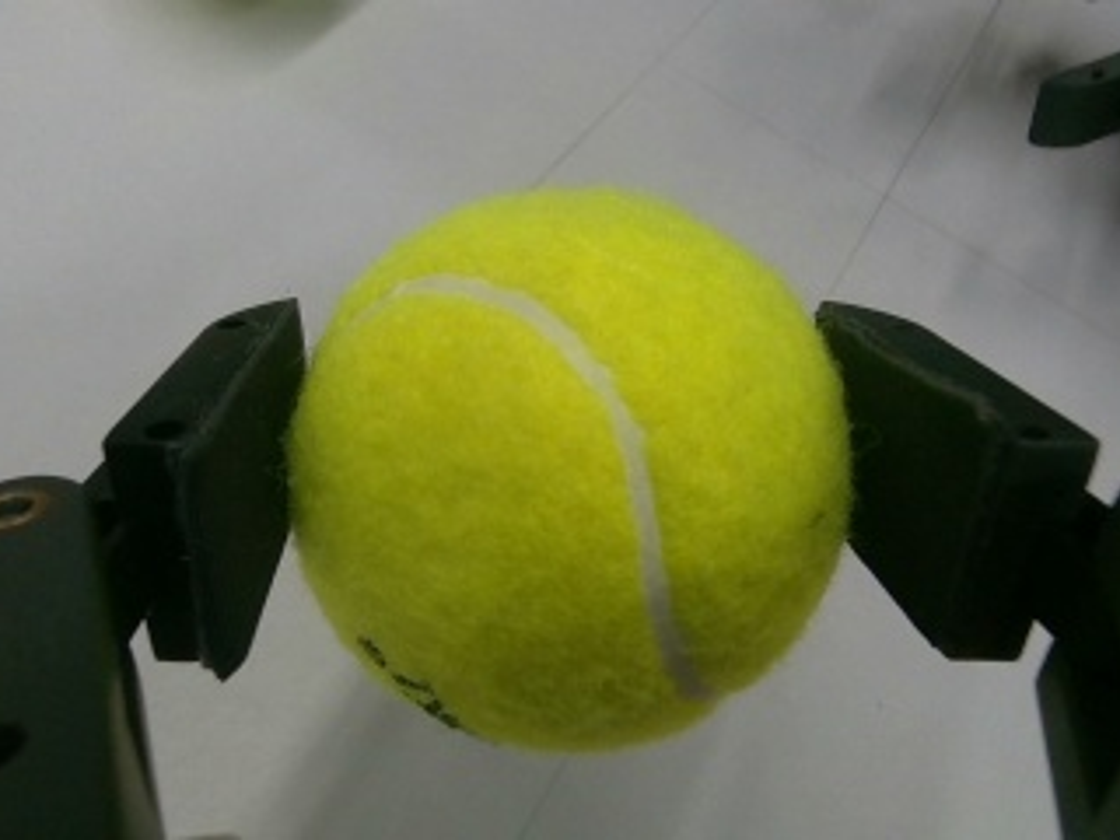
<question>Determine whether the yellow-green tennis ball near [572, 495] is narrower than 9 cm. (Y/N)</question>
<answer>Y.</answer>
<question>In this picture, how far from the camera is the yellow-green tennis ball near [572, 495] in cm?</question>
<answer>Approximately 8 cm.</answer>
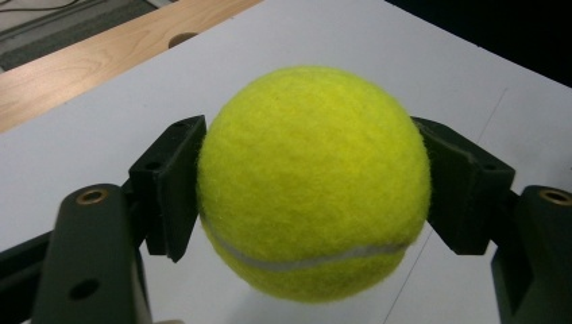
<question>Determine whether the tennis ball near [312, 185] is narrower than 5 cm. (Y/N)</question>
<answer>N.</answer>
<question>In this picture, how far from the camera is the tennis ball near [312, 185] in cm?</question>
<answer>Approximately 7 cm.</answer>
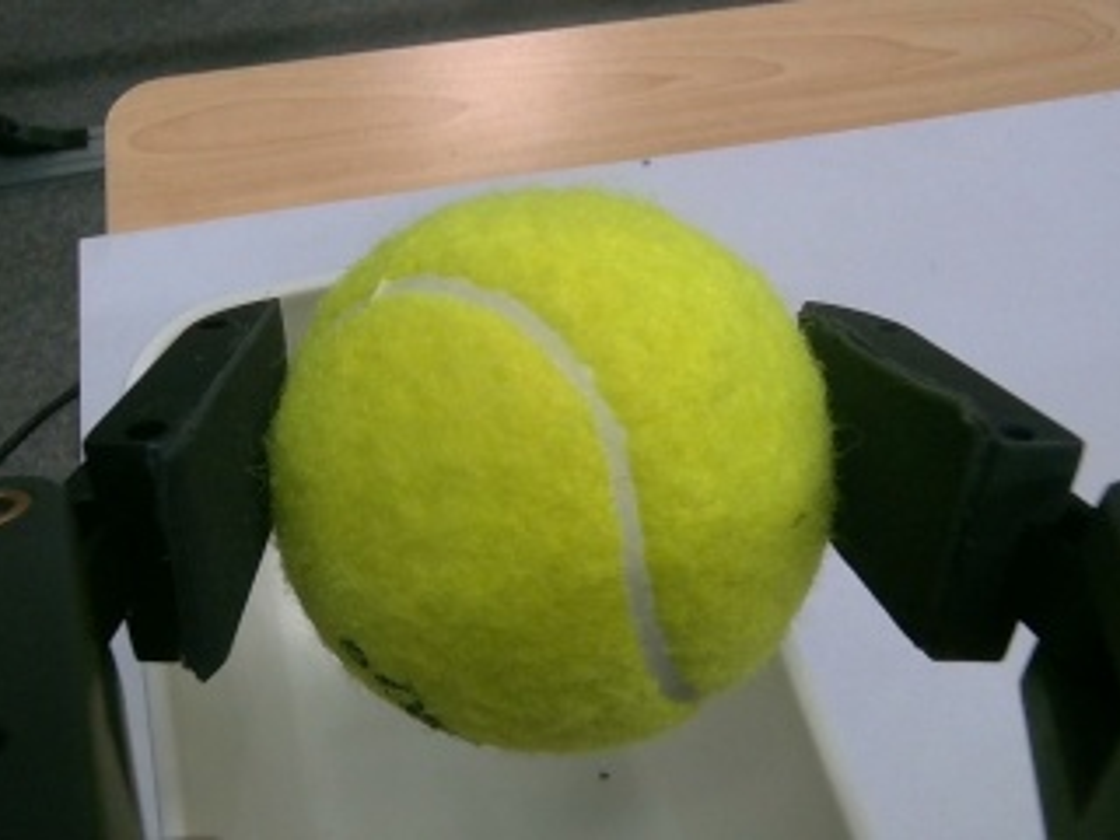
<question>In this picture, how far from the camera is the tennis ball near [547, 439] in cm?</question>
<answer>Approximately 8 cm.</answer>
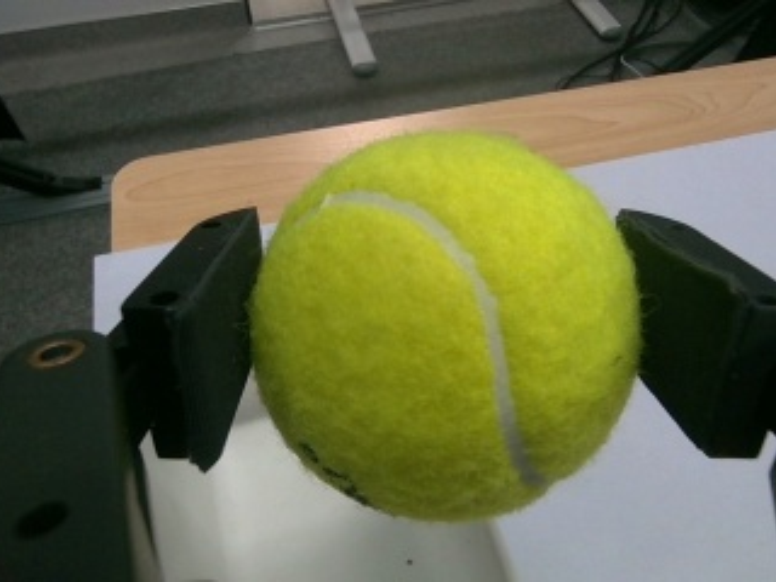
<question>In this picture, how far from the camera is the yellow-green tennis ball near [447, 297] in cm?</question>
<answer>Approximately 7 cm.</answer>
